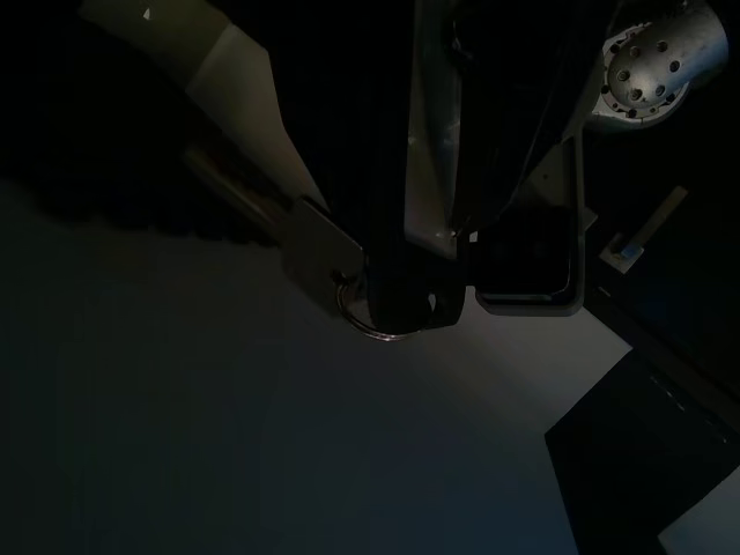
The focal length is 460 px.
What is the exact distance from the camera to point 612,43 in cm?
35.0

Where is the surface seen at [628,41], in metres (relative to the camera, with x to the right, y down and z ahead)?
(0.195, -0.184, 0.344)

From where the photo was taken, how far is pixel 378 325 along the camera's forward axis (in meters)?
0.113

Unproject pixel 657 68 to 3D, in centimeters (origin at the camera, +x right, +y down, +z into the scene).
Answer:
(21.1, -15.9, 33.5)

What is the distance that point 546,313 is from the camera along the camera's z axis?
19.3 centimetres

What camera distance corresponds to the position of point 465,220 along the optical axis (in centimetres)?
10.1

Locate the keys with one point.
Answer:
[316, 246]

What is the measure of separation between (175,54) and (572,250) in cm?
96.7

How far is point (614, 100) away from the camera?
1.152 ft

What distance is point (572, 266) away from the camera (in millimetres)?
186

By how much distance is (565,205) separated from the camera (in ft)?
0.623

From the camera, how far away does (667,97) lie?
13.60 inches
